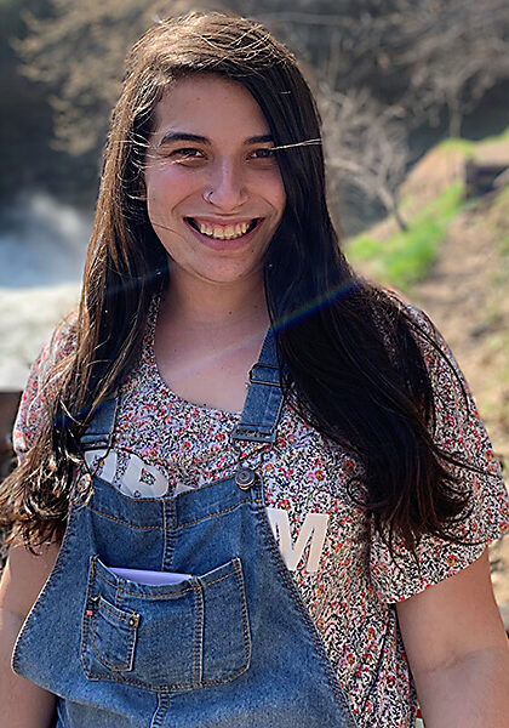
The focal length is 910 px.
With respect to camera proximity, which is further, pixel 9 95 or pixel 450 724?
pixel 9 95

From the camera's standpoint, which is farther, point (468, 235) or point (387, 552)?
point (468, 235)

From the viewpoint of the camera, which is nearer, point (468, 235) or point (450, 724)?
point (450, 724)

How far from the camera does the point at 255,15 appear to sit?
9.37 metres

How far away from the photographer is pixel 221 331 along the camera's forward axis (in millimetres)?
1505

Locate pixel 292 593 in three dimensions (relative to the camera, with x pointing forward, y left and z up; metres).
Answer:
(1.26, -0.05, -0.32)

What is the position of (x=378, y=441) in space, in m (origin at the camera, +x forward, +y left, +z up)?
(1.30, -0.18, -0.11)

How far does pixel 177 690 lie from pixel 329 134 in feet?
22.3

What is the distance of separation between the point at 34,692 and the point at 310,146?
0.96m

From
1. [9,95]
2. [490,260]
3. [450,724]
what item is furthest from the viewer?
[9,95]

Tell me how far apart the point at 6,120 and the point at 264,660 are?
1619cm

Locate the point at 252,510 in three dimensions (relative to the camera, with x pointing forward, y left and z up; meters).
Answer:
(1.28, 0.00, -0.20)

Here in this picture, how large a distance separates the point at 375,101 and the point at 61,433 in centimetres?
1057

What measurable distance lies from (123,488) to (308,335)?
1.18 ft

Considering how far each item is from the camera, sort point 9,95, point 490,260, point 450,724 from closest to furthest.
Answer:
point 450,724, point 490,260, point 9,95

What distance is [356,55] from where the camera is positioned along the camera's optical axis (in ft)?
33.2

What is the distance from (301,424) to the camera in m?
1.33

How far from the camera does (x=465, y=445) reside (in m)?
1.35

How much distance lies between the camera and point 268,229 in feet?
4.64

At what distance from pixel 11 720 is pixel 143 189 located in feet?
2.86

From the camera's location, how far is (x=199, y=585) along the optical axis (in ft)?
4.13

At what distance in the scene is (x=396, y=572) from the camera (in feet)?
4.31

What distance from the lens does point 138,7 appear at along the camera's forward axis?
10812mm
